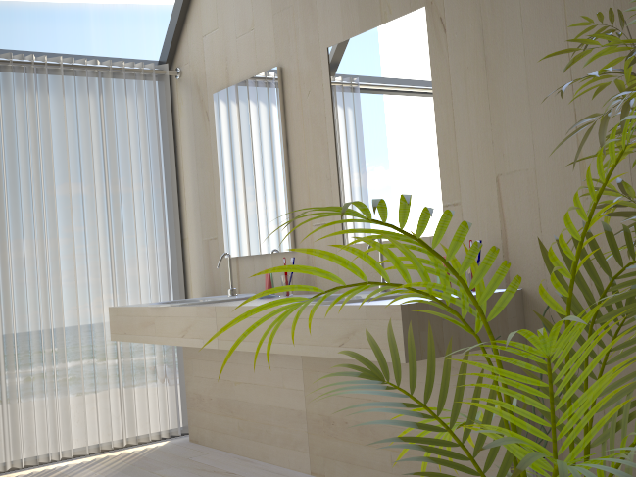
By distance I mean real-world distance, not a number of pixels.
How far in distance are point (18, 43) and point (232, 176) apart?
36.6 ft

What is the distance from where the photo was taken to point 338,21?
3679mm

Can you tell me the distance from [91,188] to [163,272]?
606 mm

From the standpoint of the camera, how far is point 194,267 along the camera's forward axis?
4.94 m

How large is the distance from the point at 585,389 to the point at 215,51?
3.63 metres

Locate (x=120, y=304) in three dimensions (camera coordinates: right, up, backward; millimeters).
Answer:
(-1063, -352, -4753)

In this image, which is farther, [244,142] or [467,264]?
[244,142]

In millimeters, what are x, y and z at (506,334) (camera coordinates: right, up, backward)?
(619, -316, -2834)

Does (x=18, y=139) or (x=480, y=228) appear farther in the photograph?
(x=18, y=139)

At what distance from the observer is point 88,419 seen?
181 inches

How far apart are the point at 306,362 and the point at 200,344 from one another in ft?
1.51

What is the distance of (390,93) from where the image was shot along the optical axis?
11.2 feet

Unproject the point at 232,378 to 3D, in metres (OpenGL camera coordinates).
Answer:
(-0.42, -0.69, -4.35)

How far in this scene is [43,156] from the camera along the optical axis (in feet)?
15.0

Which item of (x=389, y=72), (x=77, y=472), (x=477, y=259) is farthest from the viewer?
(x=77, y=472)

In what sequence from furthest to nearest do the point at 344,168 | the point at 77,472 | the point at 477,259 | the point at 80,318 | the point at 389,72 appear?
1. the point at 80,318
2. the point at 77,472
3. the point at 344,168
4. the point at 389,72
5. the point at 477,259

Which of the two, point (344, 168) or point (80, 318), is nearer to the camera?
point (344, 168)

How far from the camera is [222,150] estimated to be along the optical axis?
14.9 feet

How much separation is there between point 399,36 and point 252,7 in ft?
3.83

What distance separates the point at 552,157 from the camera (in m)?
2.75

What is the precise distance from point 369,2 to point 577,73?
3.70ft

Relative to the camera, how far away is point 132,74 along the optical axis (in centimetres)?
482

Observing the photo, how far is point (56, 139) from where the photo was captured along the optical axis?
4.61 m
